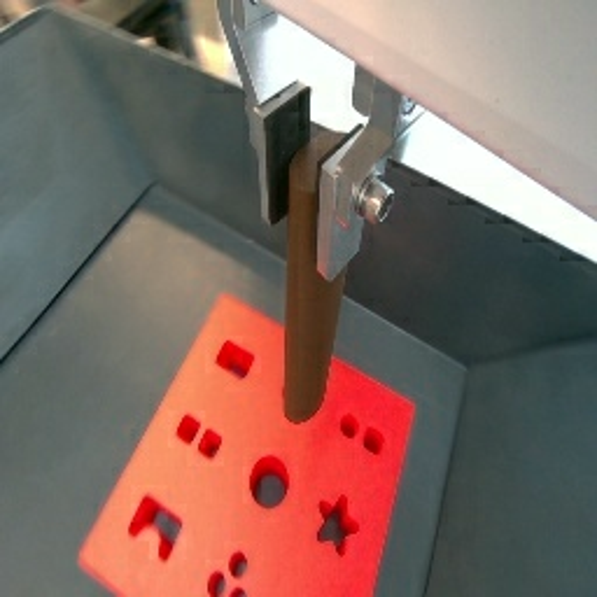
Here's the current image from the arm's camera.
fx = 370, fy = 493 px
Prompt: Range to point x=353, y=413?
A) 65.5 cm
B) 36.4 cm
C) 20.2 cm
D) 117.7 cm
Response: B

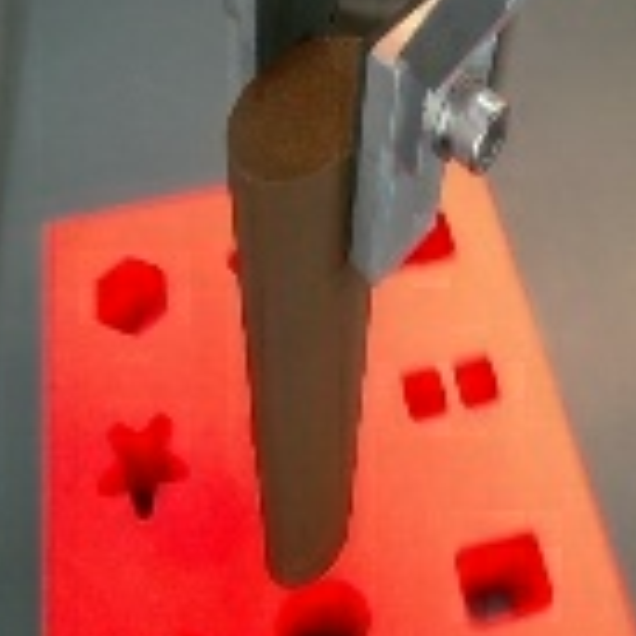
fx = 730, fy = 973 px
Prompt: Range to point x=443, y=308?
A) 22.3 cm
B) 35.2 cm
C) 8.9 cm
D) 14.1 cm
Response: B

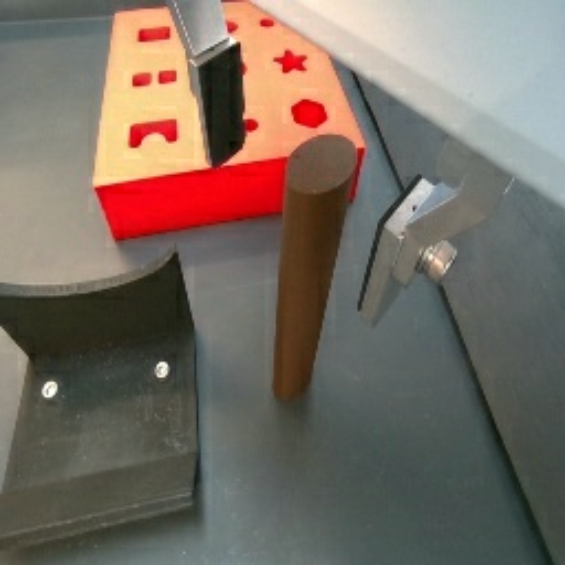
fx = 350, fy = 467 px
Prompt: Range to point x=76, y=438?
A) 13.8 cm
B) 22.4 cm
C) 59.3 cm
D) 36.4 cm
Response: B

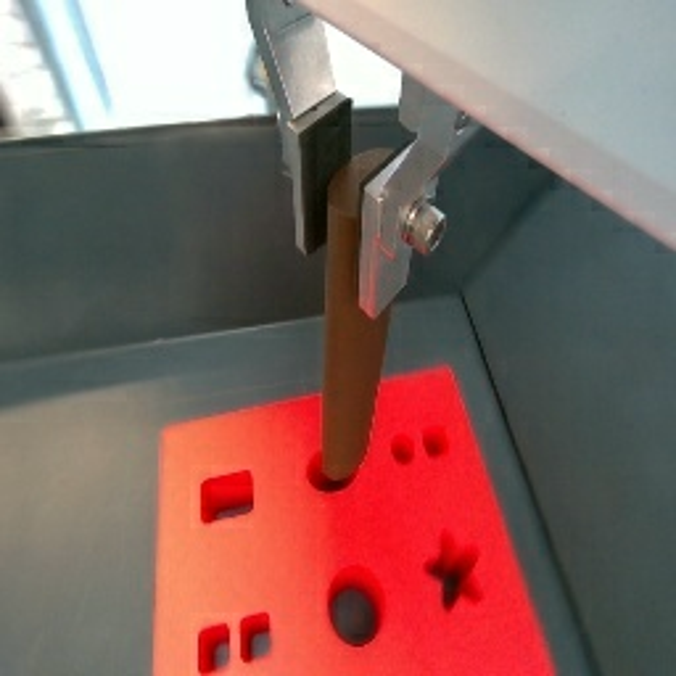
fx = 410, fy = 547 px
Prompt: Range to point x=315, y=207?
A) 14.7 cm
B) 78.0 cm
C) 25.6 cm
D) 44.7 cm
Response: A

